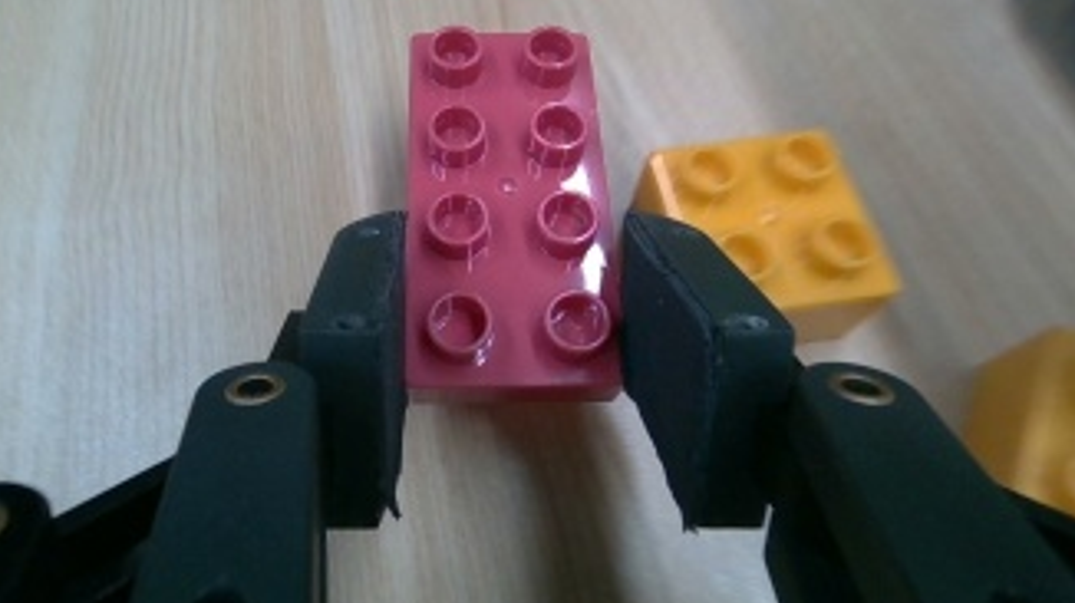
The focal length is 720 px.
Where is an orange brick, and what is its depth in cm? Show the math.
Position in the image: (763, 189)
Opposite edges: (701, 146), (889, 296)
Size in pixels = sqrt((889 - 701)**2 + (296 - 146)**2) = 241 px
True size ~ 3.6 cm
Distance from the camera = focal length * true size / size in pixels = 720 * 3.6 / 241 = 10.8 cm
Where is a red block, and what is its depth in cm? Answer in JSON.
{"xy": [509, 229], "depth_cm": 10.4}
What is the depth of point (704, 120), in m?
0.148
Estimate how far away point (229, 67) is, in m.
0.159
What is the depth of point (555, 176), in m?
0.111
